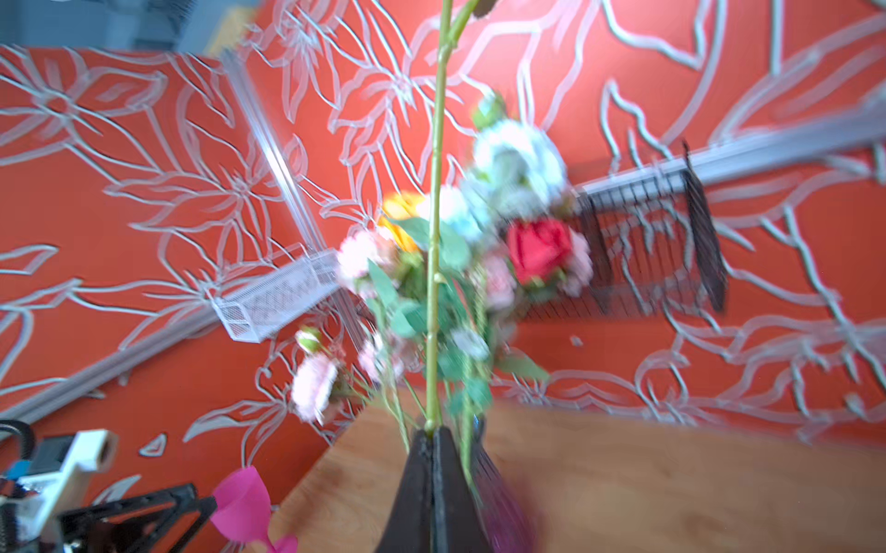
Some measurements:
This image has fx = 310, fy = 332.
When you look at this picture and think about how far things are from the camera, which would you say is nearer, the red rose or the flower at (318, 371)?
Going with the red rose.

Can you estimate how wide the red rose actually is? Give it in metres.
I'd say 0.051 metres.

